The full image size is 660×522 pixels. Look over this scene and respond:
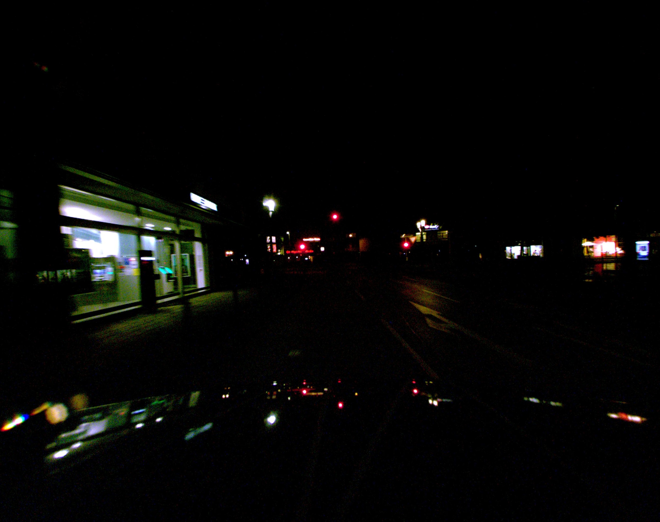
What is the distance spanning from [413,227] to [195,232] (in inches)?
1754

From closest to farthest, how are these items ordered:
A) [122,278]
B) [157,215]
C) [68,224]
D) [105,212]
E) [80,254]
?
[68,224] < [80,254] < [105,212] < [157,215] < [122,278]

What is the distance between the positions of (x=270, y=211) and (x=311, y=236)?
50266mm

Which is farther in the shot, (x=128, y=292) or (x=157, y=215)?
(x=128, y=292)

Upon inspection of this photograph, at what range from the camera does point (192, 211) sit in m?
7.76

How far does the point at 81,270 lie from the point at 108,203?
193 centimetres

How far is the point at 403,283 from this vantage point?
560 inches

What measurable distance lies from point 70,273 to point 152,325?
2.25 metres

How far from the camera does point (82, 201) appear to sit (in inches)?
244

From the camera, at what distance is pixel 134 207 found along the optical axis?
7244 millimetres

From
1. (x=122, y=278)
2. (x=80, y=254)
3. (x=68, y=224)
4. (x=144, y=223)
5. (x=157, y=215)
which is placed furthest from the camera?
(x=122, y=278)

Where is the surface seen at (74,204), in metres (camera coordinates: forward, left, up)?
(6.29, 6.98, 1.60)

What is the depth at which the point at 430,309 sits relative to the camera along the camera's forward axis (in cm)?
724

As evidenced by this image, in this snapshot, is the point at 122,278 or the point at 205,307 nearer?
the point at 205,307

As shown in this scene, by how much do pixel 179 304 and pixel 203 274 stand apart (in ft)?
8.98

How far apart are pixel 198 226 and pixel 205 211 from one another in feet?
11.9

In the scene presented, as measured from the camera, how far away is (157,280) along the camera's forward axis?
847 cm

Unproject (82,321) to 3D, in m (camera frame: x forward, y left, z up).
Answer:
(5.67, 6.09, -1.41)

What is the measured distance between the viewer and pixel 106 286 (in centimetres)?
967

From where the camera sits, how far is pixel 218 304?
29.7 feet

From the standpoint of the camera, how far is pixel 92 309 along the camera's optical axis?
934cm

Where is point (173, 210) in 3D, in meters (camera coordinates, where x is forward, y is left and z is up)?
(7.42, 5.06, 1.71)

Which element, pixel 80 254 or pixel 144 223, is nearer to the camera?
pixel 80 254
